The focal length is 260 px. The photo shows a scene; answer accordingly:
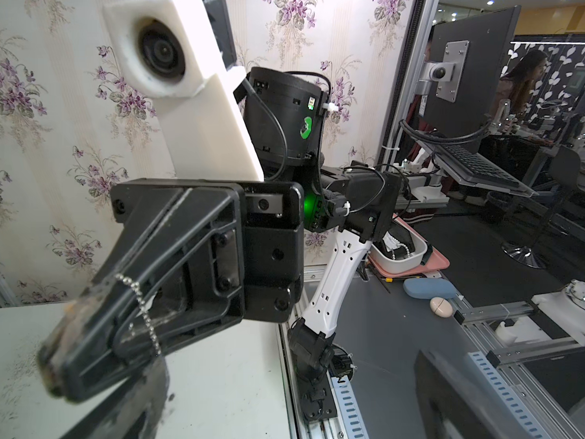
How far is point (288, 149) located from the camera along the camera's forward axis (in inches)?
8.23

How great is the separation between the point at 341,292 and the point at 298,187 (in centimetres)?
41.2

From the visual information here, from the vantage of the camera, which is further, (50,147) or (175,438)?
(50,147)

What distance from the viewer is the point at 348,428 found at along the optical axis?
525mm

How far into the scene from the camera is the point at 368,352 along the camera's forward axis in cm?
65.7

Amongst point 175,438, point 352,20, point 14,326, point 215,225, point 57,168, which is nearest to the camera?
point 215,225

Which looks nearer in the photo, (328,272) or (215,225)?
(215,225)

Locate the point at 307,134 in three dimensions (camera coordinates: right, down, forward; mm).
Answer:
(12, -66, 217)

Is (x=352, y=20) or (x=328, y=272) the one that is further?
(x=352, y=20)

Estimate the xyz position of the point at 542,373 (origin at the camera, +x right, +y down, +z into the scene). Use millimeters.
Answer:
(630, 362, 663)

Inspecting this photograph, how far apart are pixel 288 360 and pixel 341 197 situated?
0.501 m

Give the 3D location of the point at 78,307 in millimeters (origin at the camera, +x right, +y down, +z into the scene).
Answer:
(-61, 23, 76)

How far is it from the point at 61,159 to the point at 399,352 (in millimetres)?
900

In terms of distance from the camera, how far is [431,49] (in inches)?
27.25

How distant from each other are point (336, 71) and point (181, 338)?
63.8 cm

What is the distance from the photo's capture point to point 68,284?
0.757 meters

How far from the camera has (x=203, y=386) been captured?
22.47 inches

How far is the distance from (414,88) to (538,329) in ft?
2.413

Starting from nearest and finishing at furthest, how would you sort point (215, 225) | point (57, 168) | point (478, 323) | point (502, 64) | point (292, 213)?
1. point (215, 225)
2. point (292, 213)
3. point (502, 64)
4. point (57, 168)
5. point (478, 323)

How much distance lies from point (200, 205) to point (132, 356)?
0.188ft

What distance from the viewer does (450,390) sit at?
3.01 inches

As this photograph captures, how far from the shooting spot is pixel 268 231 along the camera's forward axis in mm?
139

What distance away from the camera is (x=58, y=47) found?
0.502m
